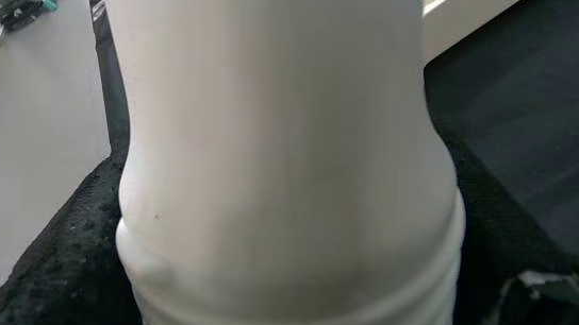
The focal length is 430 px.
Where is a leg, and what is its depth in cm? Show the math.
Position in the image: (281, 75)
Opposite edges: (131, 131), (425, 99)
Apparent span = sqrt((425 - 131)^2 + (131 - 99)^2) = 296 px
True span ≈ 4.4 cm
Depth = focal length * true span / apparent span = 430 * 4.4 / 296 = 6.4 cm
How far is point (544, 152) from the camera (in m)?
0.177
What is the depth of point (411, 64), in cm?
6.5
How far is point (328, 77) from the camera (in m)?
0.060
